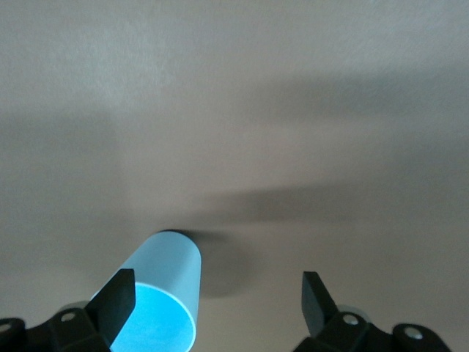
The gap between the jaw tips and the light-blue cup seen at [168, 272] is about five centimetres.
